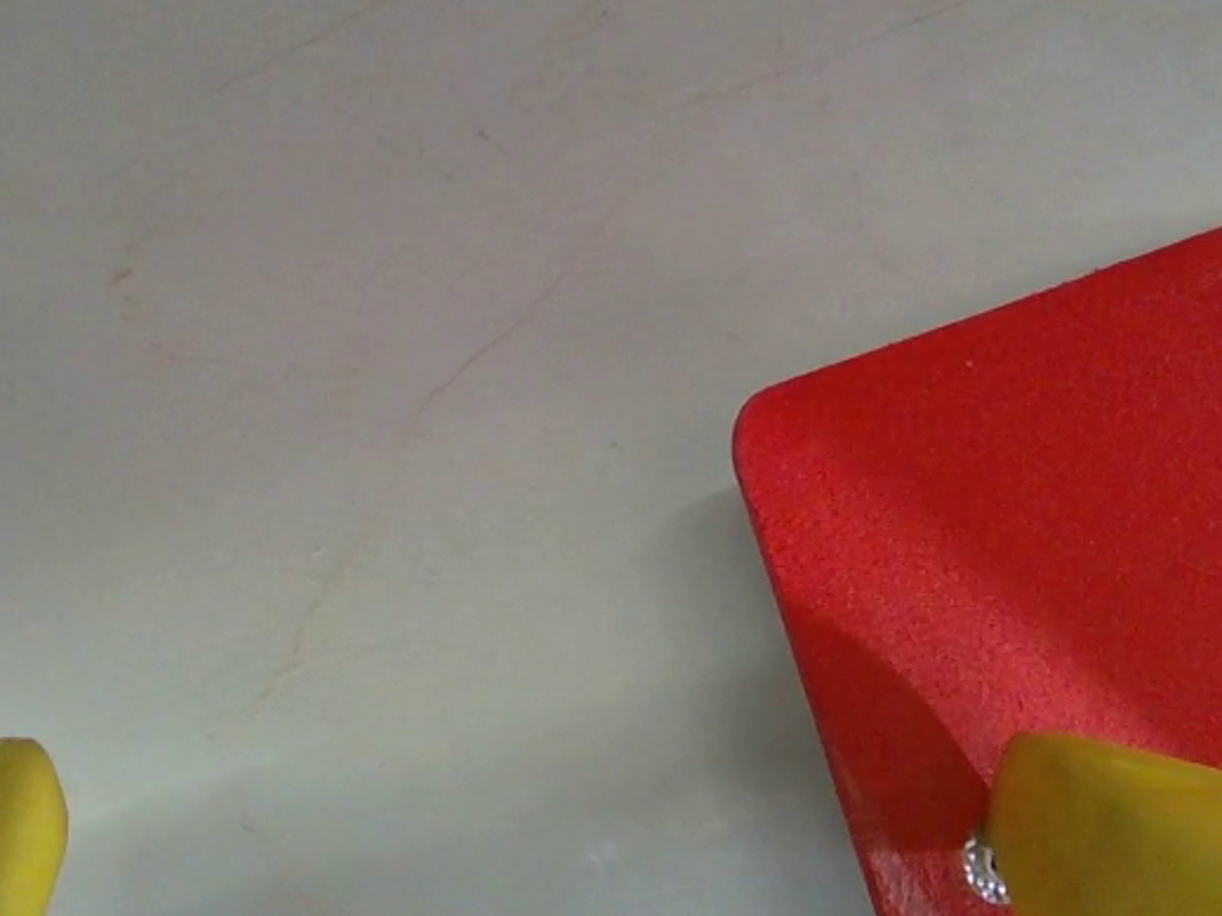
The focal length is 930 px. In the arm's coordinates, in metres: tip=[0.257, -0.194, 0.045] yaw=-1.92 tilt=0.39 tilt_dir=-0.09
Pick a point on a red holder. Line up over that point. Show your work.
Red holder: pixel (1037, 561)
Going straight down, the gripper lands at: (546, 686)
Error right in the image ≈ 0.058 m
Error up in the image ≈ 0.019 m
Image right, in the arm's axes = (cos(yaw), sin(yaw)) = (cos(-1.92), sin(-1.92)) = (-0.342, -0.940)
Image up, in the arm's axes = (-sin(yaw), cos(yaw)) = (0.940, -0.342)
Move = error right · image right + error up · image up = 0.058 · (-0.342, -0.940) + 0.019 · (0.940, -0.342) = (-0.002, -0.061) m
Goal = tip + move = (0.257, -0.194) + (-0.002, -0.061) = (0.255, -0.255) m
Distance to move = √((-0.002)² + (-0.061)²) = 0.061 m
Already lined up (within 0.02 m)? 0.061 ≥ 0.02, so no
